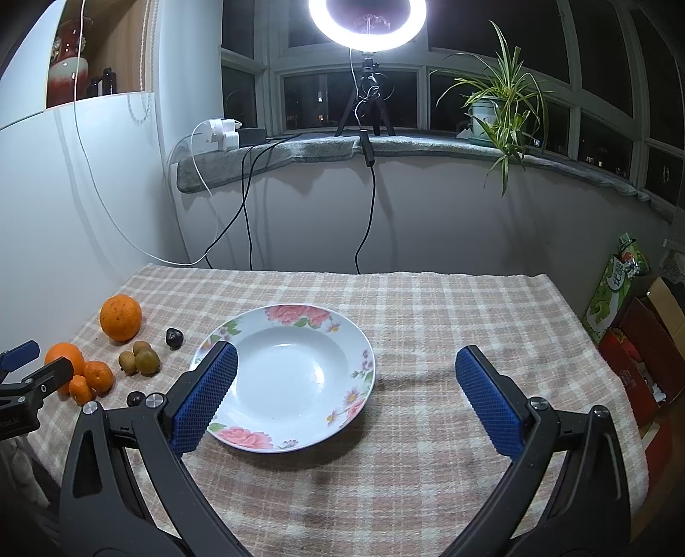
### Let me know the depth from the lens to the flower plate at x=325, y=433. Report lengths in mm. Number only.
164

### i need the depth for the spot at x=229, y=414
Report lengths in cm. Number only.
19.0

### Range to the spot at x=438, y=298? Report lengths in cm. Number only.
34.7

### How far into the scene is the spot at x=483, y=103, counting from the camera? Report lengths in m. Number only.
0.408

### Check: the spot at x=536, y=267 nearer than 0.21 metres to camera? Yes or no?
no

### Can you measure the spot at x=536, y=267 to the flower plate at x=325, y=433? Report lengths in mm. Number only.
607

